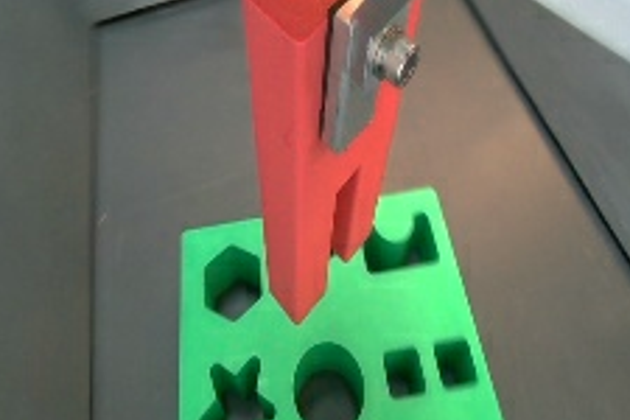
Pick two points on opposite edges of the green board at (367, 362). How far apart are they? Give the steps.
Real span ≈ 23.1 cm
Edges: (180, 362), (485, 362)
Span in the image = 485 - 180 = 305 px
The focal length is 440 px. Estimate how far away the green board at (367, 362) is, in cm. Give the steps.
Depth = focal length × real span / span in the image = 440 × 23.1 / 305 = 33.3 cm
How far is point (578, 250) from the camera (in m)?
0.414
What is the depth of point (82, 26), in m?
0.584
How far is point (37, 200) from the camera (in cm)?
42.1
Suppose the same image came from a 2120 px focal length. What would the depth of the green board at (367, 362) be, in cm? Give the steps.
Depth = focal length × real span / span in the image = 2120 × 23.1 / 305 = 160.6 cm
